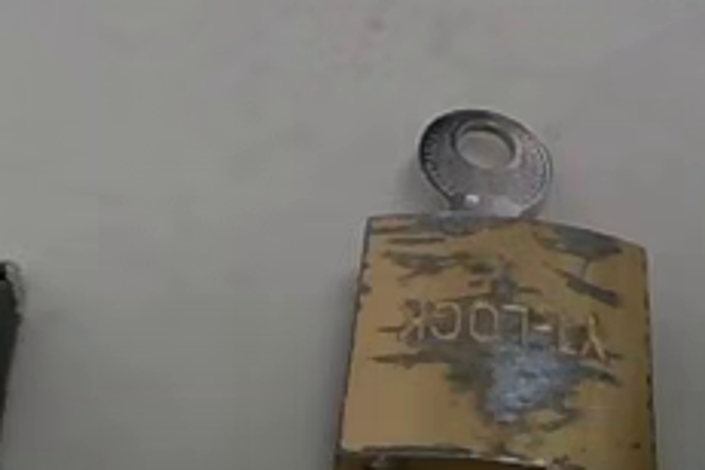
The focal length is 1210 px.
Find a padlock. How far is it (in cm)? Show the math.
Position in the image: (498, 364)
Endpoints: (340, 427), (651, 427)
Size in pixels = 651 - 340 = 311 px
True size ≈ 2.3 cm
Depth = focal length * true size / size in pixels = 1210 * 2.3 / 311 = 8.9 cm
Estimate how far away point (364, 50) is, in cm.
12.3
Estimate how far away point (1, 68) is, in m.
0.12
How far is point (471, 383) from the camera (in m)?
0.09
